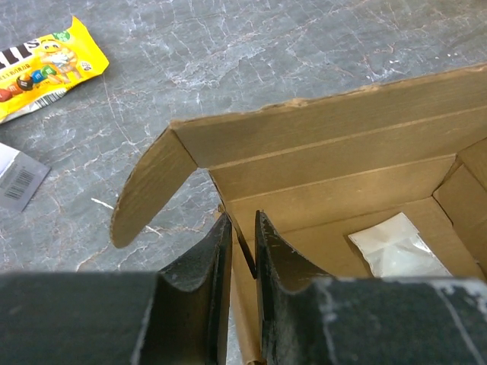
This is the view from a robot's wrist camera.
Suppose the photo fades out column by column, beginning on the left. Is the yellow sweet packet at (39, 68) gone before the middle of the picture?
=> Yes.
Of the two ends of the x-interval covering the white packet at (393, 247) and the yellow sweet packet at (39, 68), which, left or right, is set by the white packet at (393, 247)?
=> Right.
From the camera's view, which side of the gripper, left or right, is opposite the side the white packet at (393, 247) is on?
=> Left.
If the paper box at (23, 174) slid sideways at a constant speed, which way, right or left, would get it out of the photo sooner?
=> Left.
